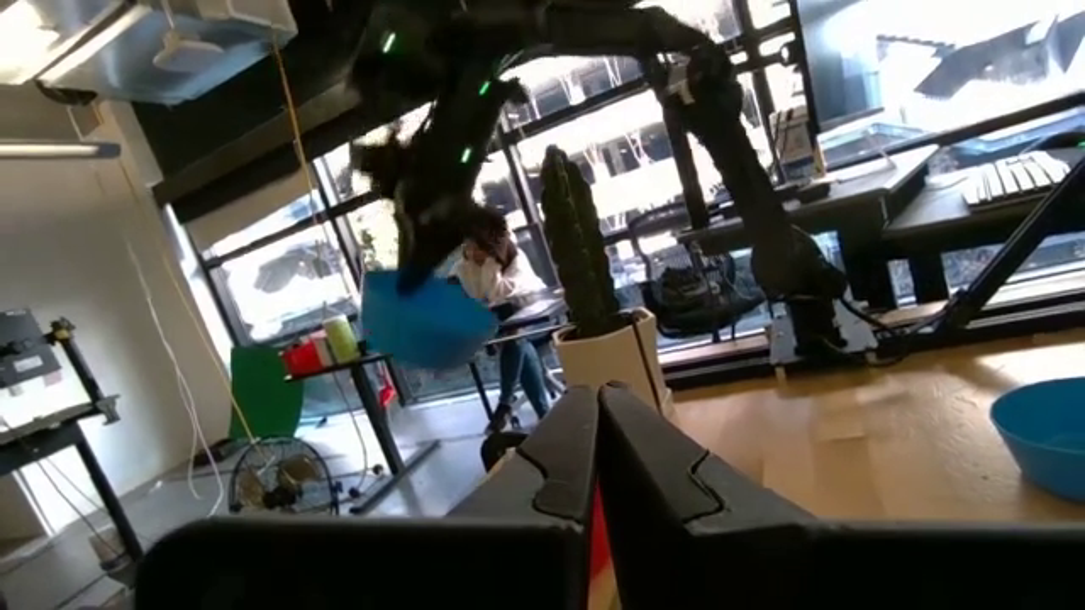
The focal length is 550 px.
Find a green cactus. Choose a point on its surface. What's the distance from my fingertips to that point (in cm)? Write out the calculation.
Where the fingertips would meet: pixel (598, 406), depth: about 11.0 cm
Green cactus: pixel (573, 236), depth: about 66.2 cm
Forward = object depth - fingertip depth = 66.2 - 11.0 = 55.2 cm
Right of the fingertips: about 2.1 cm
Down from the fingertips: about -10.8 cm
Straight-line distance = sqrt(forward^2 + right^2 + down^2) = sqrt(55.2^2 + 2.1^2 + (-10.8)^2) = 56.3 cm
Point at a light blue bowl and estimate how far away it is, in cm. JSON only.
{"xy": [1038, 414], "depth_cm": 43.2}
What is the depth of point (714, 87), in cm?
61.5
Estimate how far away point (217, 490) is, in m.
3.557
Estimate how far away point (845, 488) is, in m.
0.468
